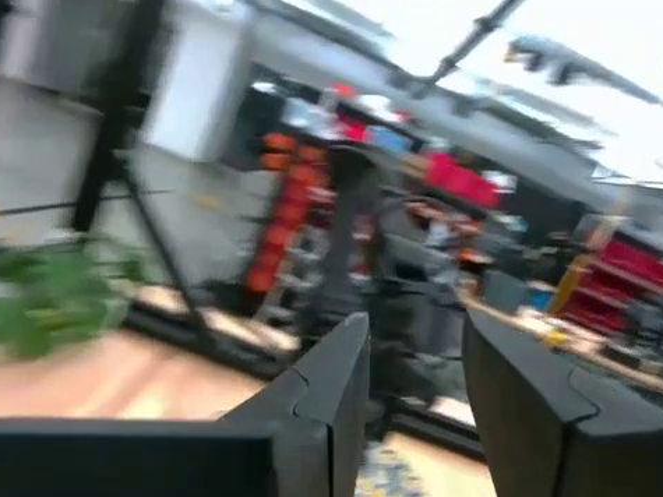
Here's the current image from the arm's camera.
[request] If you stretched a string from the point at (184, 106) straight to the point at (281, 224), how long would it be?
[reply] 336 cm
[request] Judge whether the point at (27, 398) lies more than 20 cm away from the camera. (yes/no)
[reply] yes
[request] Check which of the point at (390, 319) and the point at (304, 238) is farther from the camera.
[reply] the point at (304, 238)
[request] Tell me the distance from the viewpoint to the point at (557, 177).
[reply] 478 cm
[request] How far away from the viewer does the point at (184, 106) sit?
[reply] 544 cm
